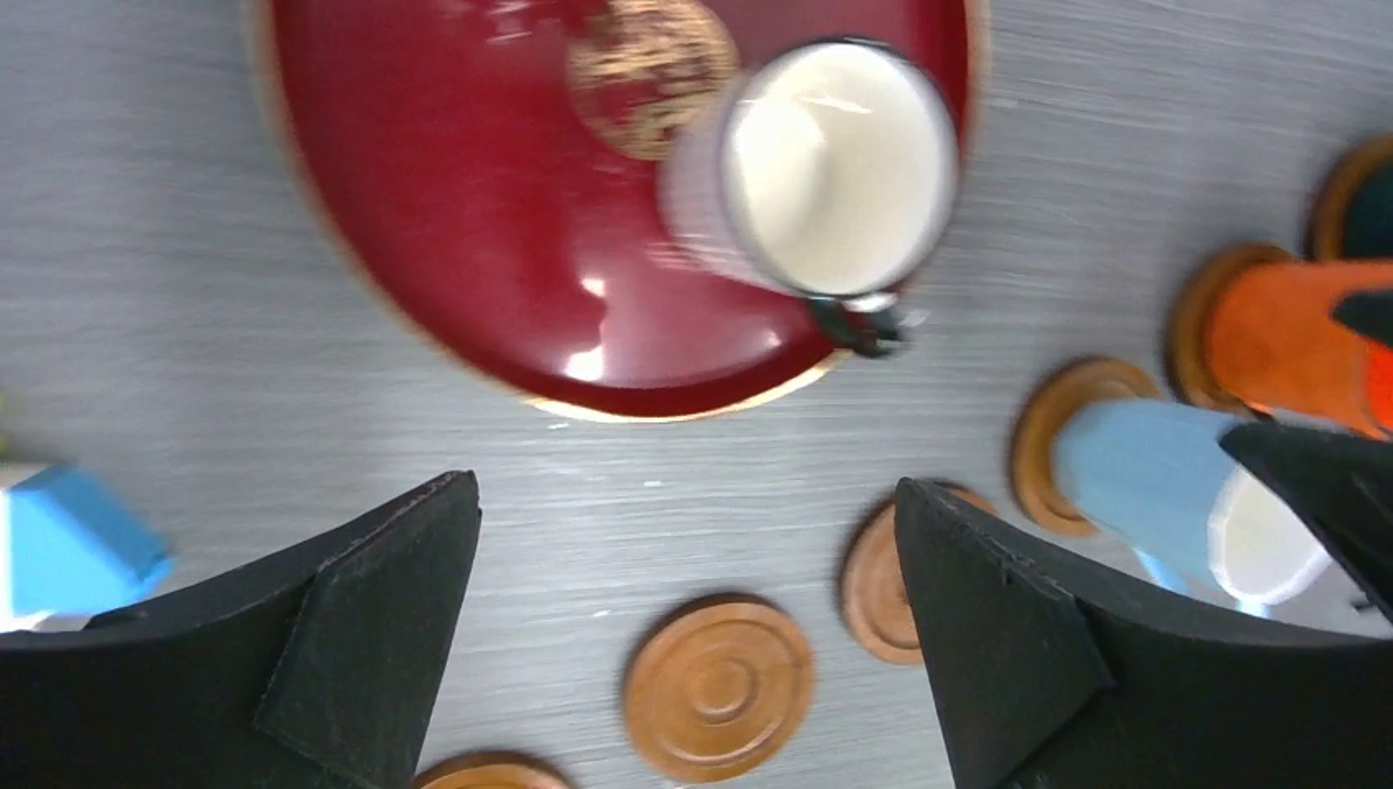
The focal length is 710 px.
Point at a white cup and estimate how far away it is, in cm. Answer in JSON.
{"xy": [810, 168], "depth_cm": 30.8}
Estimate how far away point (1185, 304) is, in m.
0.42
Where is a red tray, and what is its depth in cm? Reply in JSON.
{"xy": [490, 212], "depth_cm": 30.5}
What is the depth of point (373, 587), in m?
0.10
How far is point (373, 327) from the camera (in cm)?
30.4
